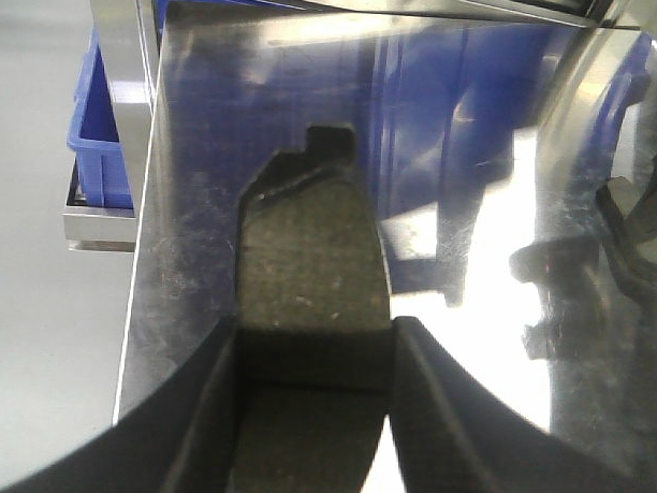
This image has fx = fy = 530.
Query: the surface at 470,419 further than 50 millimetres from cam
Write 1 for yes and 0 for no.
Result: 1
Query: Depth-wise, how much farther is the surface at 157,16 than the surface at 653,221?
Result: 170 millimetres.
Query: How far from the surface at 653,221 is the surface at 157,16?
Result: 537 millimetres.
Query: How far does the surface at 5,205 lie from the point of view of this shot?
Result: 1272 millimetres.
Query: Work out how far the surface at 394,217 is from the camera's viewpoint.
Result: 432 millimetres.
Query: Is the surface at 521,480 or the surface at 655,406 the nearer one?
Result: The surface at 521,480.
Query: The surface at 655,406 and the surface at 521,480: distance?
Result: 369 millimetres.
